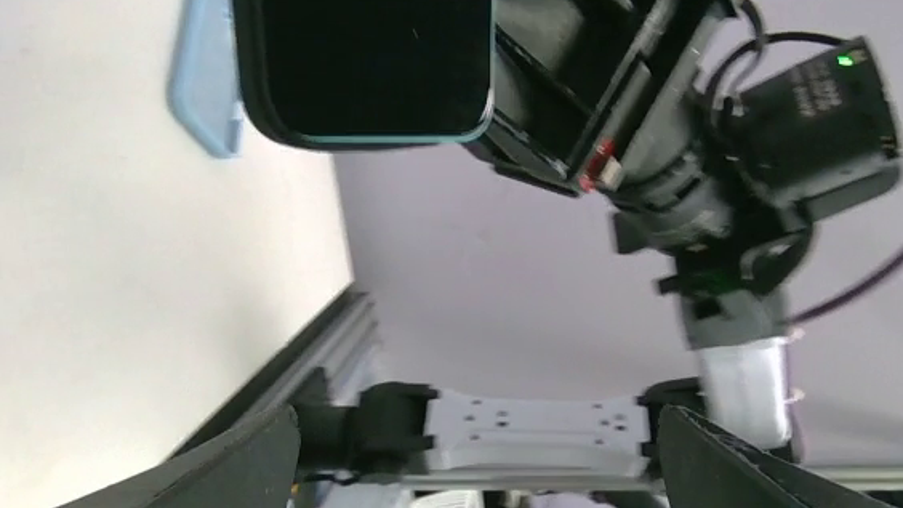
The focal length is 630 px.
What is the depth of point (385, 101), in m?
0.174
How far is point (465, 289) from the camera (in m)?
0.857
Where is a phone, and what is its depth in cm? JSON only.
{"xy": [361, 39], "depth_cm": 16.6}
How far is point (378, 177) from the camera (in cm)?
80.9
